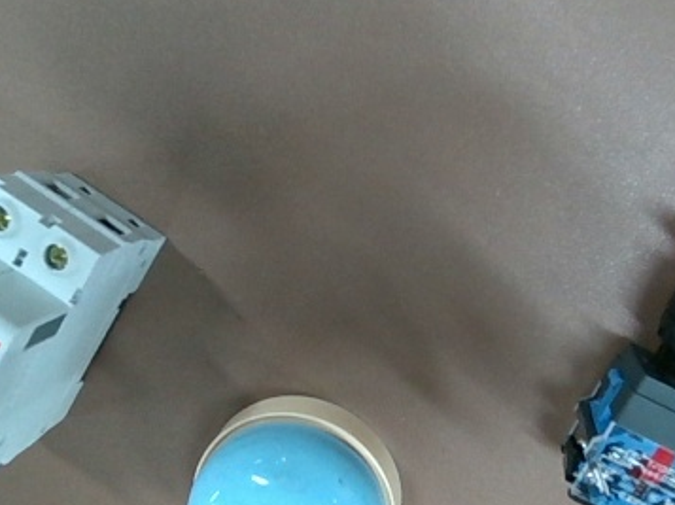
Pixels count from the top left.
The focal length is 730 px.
Query: Does the camera see the surface at 61,441 at a greater distance than the surface at 335,36?
A) Yes
B) No
Result: A) Yes
Query: Does the camera see the surface at 626,383 at a greater distance than the surface at 140,25?
A) Yes
B) No
Result: B) No
Query: Is distance camera to the surface at 114,120 smaller than 100mm?
A) No
B) Yes
Result: A) No
